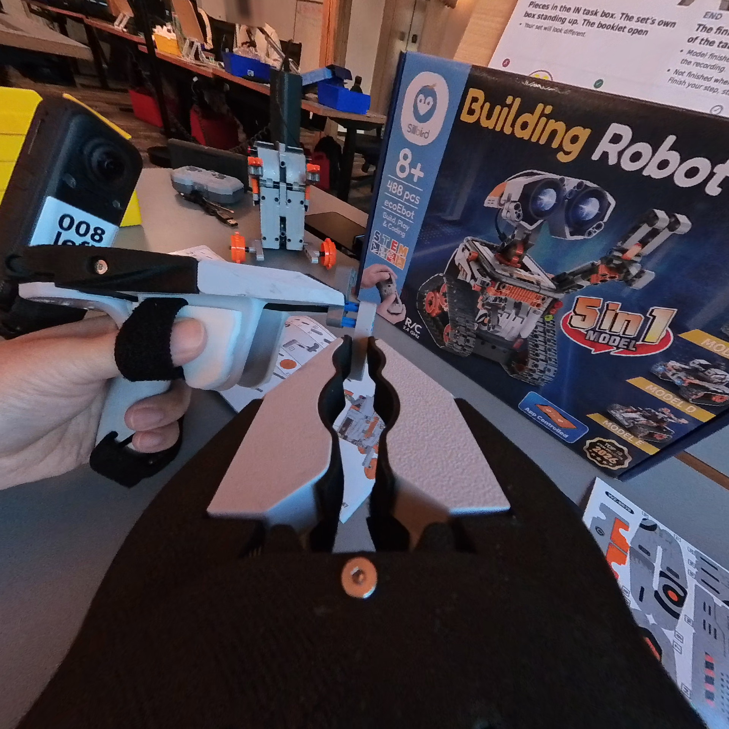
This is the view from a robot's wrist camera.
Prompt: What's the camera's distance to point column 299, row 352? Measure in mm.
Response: 287 millimetres

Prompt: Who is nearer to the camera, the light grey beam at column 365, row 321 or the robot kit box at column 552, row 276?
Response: the light grey beam

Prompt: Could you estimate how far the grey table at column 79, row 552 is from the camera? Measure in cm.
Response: 16 centimetres

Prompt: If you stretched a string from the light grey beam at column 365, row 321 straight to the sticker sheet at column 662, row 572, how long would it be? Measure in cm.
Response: 27 centimetres

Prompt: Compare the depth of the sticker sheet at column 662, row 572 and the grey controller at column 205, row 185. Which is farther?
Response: the grey controller

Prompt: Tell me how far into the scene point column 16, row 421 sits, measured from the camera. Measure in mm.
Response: 123 millimetres

